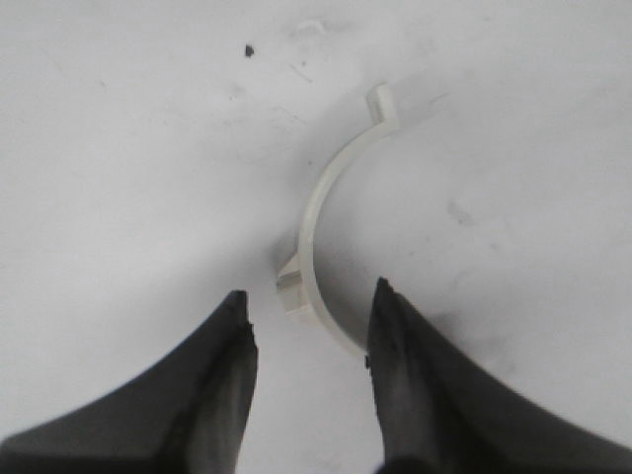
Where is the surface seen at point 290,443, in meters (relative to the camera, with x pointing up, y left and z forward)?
(-0.106, 0.012, 0.225)

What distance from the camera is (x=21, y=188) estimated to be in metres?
0.211

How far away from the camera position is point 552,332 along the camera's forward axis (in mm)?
230

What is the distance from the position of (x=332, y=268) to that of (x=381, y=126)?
68 mm

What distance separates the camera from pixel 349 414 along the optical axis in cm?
22.6

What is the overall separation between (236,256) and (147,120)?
7.1 centimetres

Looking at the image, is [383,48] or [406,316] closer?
[406,316]

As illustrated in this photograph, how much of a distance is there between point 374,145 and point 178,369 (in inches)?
6.16

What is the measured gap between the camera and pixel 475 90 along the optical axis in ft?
0.725

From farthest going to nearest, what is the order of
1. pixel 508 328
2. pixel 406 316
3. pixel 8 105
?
1. pixel 508 328
2. pixel 8 105
3. pixel 406 316

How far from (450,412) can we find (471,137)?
0.169 metres

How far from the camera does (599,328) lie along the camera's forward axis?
0.232m

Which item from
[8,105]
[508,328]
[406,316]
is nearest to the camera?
[406,316]

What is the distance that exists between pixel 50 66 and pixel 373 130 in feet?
0.464

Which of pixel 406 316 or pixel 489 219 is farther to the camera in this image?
pixel 489 219

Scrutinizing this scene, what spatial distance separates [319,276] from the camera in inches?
8.68

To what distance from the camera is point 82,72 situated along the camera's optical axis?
0.209 m

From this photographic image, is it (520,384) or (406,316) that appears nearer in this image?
(406,316)

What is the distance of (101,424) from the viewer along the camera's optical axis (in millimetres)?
65

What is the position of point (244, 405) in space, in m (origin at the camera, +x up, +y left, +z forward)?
(-0.043, 0.016, 0.109)

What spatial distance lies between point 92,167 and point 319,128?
101mm

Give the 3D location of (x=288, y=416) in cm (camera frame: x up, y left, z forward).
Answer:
(-9.3, 1.3, 22.4)

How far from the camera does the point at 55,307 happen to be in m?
0.215
